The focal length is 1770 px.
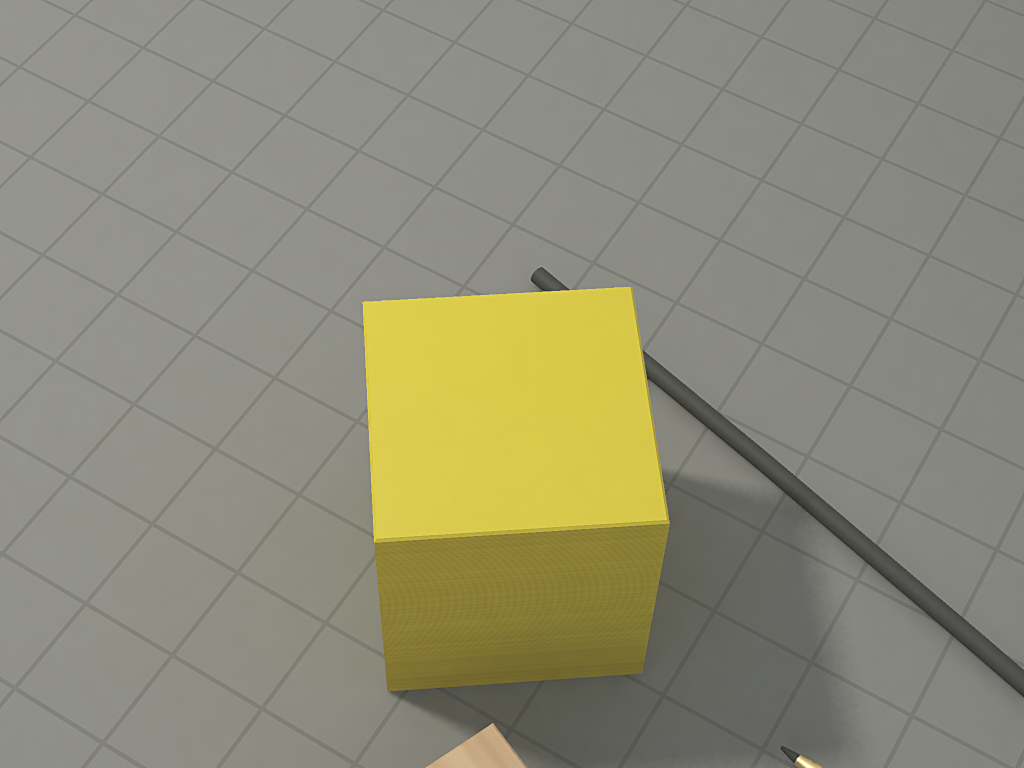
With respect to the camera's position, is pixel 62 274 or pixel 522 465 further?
pixel 62 274

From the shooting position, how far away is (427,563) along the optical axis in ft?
1.111

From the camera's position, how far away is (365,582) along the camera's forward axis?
1.311ft

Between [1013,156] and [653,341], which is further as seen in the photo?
[1013,156]

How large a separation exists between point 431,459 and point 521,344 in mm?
33

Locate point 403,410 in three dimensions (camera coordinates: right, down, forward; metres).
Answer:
(-0.021, 0.005, 0.347)

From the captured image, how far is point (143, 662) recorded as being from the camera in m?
0.387

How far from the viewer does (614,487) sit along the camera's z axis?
1.107 feet

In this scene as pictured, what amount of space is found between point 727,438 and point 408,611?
0.103 meters

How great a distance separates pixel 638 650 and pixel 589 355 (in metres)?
0.068

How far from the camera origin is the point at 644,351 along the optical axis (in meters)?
0.433

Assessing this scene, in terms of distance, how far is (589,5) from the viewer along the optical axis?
0.507 m

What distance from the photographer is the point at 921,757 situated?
378 millimetres

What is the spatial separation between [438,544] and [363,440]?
0.093m

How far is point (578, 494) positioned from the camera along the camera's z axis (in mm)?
337

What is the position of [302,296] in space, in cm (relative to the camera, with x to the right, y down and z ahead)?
(-5.3, -2.2, 44.6)

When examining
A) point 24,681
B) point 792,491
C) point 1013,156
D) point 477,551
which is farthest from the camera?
point 1013,156

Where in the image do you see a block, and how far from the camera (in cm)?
(512,487), 33.7 cm
